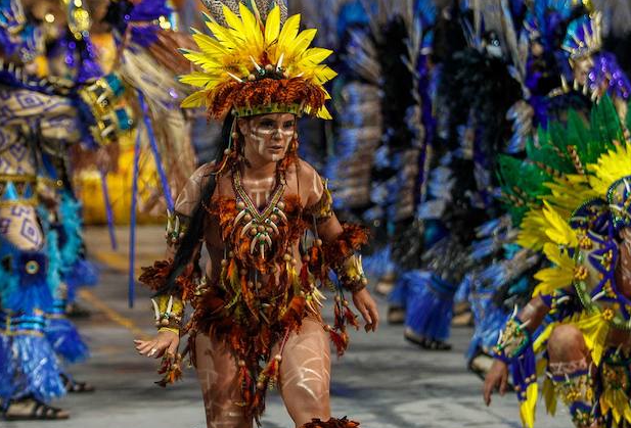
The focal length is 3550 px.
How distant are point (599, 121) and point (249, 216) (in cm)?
369

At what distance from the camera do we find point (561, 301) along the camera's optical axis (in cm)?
1547

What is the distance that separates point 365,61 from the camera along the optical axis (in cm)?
2612

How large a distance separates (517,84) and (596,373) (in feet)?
10.8

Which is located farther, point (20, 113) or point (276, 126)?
point (20, 113)

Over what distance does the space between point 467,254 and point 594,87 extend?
2606 millimetres

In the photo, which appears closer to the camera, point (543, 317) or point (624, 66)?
point (543, 317)

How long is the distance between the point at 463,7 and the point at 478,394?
2767 mm

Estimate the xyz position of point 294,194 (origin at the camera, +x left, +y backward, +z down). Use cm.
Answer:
(7, -1212, -7)

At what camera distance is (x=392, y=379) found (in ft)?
65.7

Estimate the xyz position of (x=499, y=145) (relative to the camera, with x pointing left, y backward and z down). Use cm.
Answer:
(-97, -1875, -36)

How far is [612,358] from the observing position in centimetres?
1539

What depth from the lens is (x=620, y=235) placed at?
1515cm

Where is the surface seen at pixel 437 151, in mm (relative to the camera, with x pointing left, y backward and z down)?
(-786, -22954, -403)

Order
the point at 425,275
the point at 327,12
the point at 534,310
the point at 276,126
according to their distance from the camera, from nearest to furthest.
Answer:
the point at 276,126 < the point at 534,310 < the point at 425,275 < the point at 327,12

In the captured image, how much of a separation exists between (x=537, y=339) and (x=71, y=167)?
17.5 feet

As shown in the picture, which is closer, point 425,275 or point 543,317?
point 543,317

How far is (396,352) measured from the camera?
22.2 m

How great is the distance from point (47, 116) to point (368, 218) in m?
9.34

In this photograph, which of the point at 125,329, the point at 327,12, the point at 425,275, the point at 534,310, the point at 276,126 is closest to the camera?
the point at 276,126

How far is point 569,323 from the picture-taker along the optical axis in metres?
15.3

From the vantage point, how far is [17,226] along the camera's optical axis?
17.6m

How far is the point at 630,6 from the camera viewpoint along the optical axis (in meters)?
33.7
